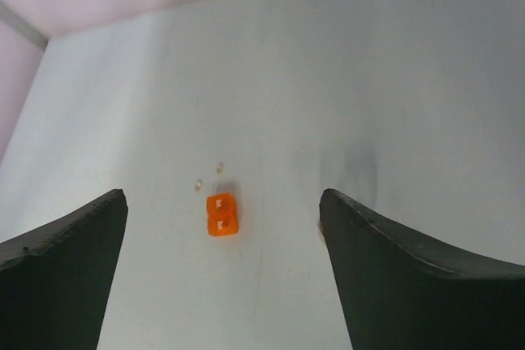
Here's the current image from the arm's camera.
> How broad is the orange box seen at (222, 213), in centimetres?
Around 4.1 centimetres
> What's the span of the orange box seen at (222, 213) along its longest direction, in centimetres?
Around 5.8 centimetres
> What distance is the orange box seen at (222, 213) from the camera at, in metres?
Around 0.494 metres
